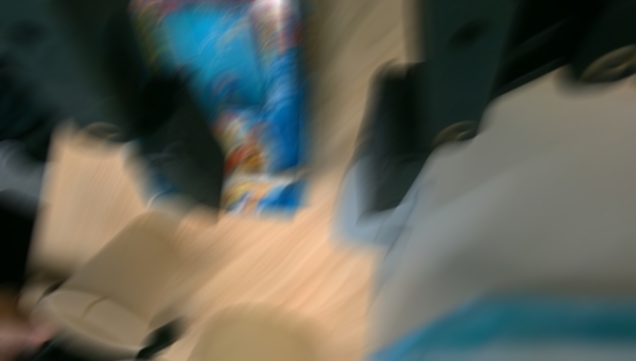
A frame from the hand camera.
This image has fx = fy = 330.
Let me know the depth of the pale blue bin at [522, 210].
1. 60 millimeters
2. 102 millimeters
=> 2
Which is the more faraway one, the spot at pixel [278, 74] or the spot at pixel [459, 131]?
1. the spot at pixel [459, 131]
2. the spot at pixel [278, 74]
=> 2
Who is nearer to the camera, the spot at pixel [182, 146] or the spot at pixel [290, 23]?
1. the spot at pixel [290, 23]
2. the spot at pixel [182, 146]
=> 2
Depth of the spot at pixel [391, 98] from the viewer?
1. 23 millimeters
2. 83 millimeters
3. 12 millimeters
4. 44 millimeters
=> 2
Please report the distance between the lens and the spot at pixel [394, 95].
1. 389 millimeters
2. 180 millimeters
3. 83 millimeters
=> 3
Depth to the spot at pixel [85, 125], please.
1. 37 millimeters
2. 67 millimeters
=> 2
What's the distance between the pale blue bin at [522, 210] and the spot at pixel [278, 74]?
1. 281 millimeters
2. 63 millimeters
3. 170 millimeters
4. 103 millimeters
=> 4
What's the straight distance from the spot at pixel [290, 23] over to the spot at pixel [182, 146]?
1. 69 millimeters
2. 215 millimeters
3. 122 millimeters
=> 1
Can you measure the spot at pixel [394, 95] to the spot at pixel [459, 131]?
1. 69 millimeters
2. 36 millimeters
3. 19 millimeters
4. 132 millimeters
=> 3
